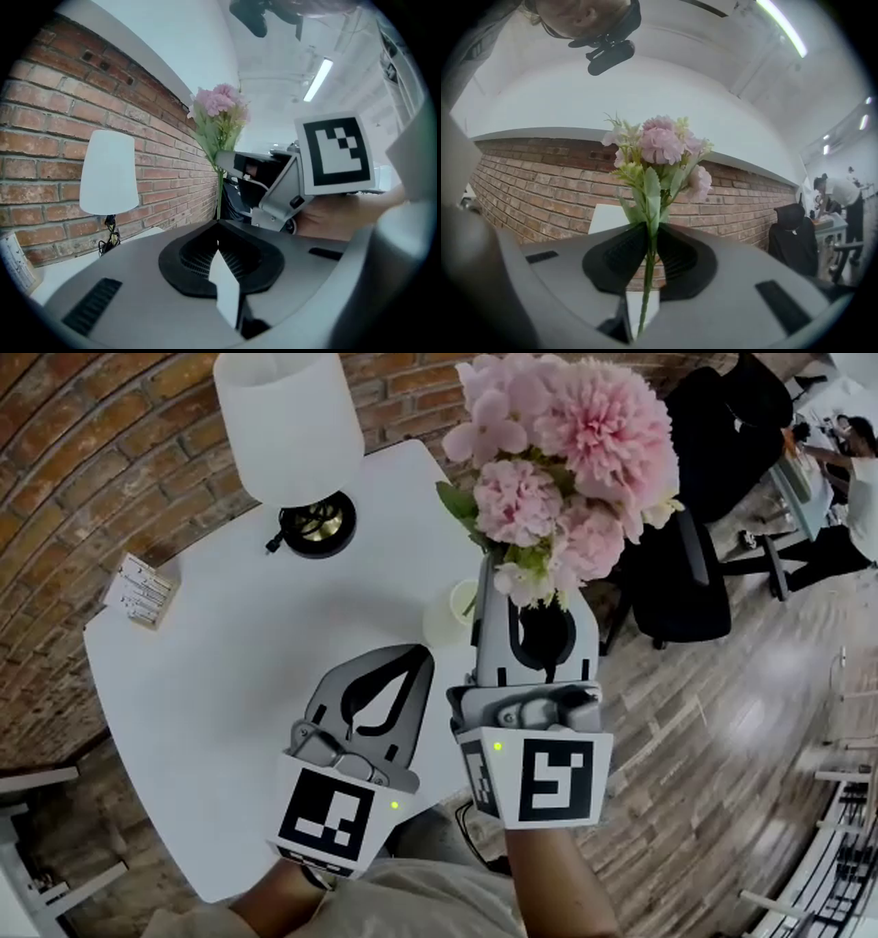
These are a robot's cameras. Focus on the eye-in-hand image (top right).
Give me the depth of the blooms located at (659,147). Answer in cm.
9.9 cm
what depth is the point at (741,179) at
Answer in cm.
65.8 cm
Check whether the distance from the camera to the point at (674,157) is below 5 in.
yes
